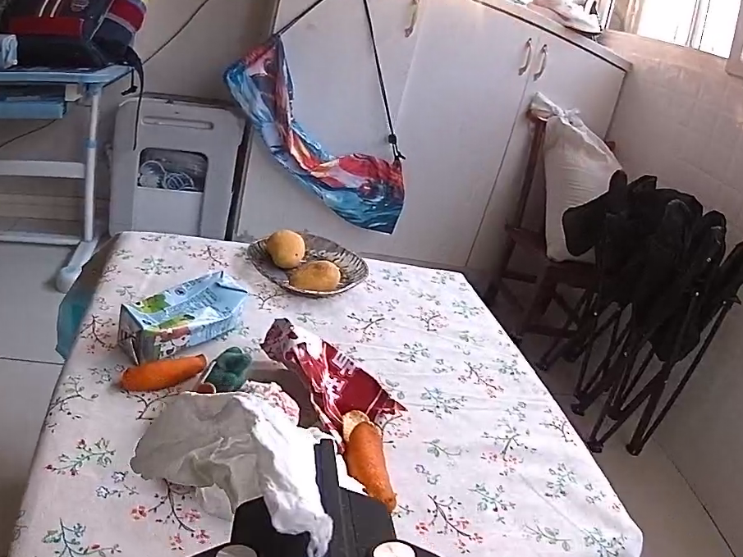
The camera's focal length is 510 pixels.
Wiping the photo from its left edge toward its right edge, which gets reached sooner, the carrot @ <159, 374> or the red snack wrapper?
the carrot
Placing a thin print of this photo face up on a lightbox and looking down, which side would the carrot appear on: left or right?
left
Would a small pan to the left move the blue carton @ <200, 311> closer to the edge of the picture?
no
